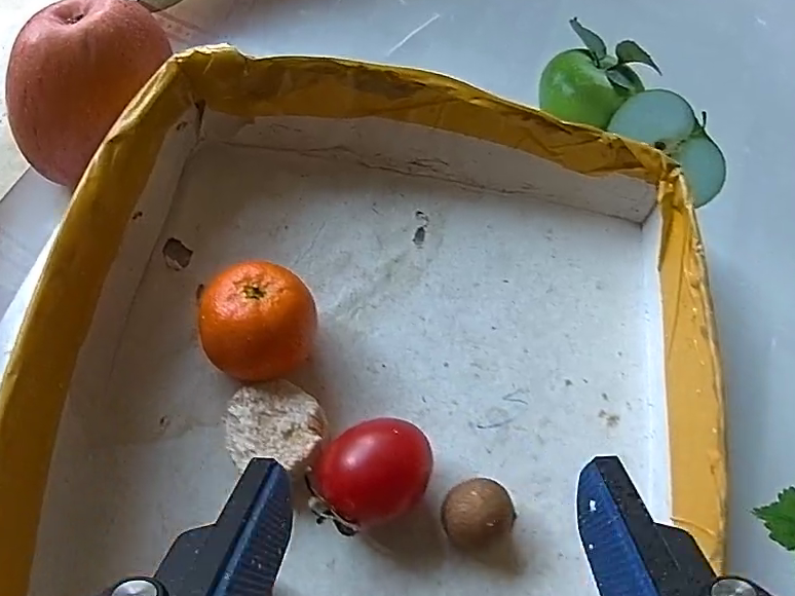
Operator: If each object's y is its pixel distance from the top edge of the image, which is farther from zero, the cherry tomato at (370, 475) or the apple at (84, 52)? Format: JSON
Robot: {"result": "the cherry tomato"}
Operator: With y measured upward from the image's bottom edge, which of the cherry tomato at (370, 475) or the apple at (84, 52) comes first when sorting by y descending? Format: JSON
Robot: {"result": "the apple"}
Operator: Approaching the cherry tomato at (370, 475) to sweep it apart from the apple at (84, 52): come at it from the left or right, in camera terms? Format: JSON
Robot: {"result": "left"}
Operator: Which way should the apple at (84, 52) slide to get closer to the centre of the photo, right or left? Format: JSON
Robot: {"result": "right"}
